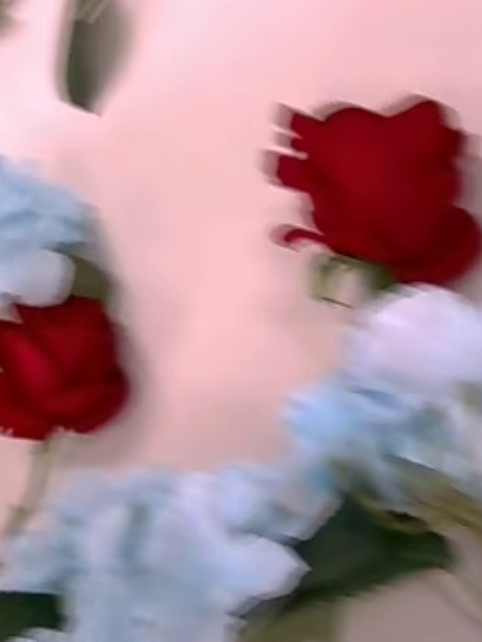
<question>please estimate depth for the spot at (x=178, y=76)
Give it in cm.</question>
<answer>49.1</answer>
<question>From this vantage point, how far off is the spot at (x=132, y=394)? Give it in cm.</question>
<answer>43.3</answer>
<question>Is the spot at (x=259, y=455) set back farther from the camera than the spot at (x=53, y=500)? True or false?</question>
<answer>False.</answer>
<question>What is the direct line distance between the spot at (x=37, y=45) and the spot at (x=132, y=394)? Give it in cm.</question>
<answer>35.5</answer>
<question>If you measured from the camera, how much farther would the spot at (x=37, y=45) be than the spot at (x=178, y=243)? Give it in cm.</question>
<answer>19.4</answer>
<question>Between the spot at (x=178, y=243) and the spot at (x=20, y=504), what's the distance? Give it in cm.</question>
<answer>19.3</answer>
